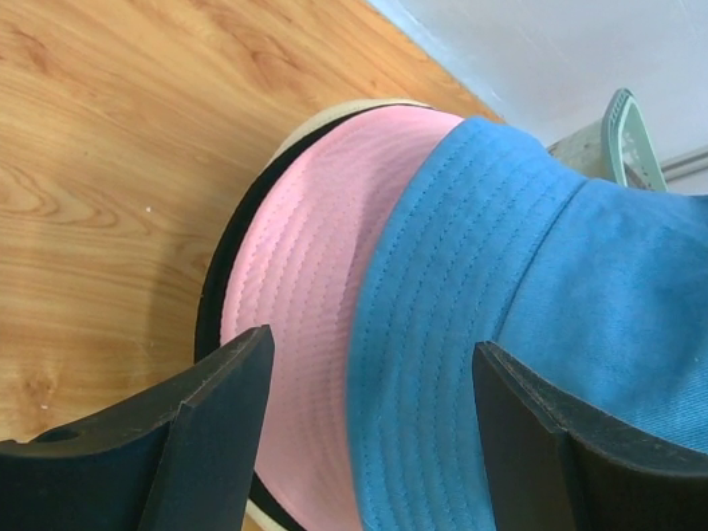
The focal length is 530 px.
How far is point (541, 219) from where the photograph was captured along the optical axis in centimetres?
18.6

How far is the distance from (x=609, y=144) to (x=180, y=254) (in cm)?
36.9

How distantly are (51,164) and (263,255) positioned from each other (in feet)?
0.491

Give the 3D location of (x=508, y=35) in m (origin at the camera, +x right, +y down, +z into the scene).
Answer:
(0.184, -0.273, 0.618)

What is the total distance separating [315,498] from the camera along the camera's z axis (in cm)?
22.8

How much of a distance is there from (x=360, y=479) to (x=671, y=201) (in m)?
0.153

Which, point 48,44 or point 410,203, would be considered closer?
point 410,203

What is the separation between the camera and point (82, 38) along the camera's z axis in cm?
30.7

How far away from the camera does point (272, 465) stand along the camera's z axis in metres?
0.221

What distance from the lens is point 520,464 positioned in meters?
0.095

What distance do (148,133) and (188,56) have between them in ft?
0.239

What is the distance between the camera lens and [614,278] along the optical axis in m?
0.167

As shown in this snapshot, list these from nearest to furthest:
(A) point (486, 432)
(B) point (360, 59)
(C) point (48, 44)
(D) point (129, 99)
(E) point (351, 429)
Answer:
(A) point (486, 432), (E) point (351, 429), (C) point (48, 44), (D) point (129, 99), (B) point (360, 59)

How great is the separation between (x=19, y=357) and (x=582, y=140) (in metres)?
0.475

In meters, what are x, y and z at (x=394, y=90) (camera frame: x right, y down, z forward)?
(0.042, -0.179, 0.539)

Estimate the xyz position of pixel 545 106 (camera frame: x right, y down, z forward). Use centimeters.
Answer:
(27.1, -22.5, 73.6)

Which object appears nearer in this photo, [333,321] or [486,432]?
[486,432]

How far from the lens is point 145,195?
30.9 cm

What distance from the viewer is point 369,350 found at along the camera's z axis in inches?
7.43

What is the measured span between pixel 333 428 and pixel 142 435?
139 millimetres

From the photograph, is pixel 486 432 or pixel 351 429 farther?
pixel 351 429

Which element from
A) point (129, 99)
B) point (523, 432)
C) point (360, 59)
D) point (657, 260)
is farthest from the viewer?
point (360, 59)

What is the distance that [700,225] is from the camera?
171 millimetres
